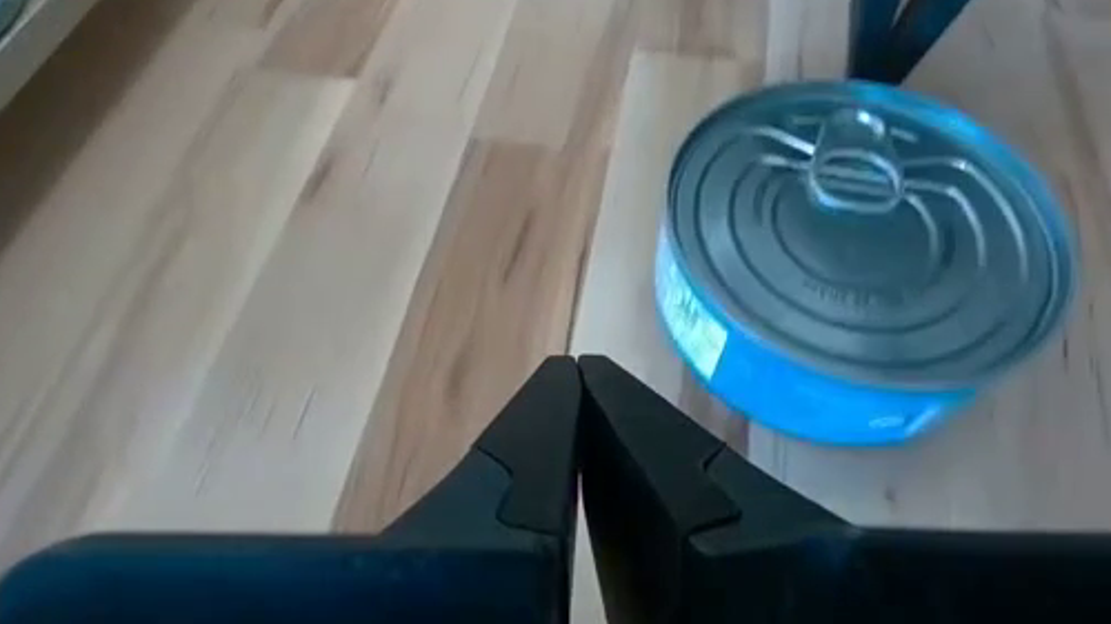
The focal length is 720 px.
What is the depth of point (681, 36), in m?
0.248
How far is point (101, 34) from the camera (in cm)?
26.4
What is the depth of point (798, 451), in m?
0.163
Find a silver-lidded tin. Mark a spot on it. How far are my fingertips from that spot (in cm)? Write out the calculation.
Where the fingertips would meet: at (584, 393), depth ≈ 11.0 cm
Silver-lidded tin: at (865, 252), depth ≈ 15.3 cm
Forward = object depth - fingertip depth = 15.3 - 11.0 = 4.3 cm
Right of the fingertips ≈ 6.4 cm
Down from the fingertips ≈ -2.2 cm
Distance = √(forward² + right² + down²) = √(4.3² + 6.4² + (-2.2)²) = 8.0 cm
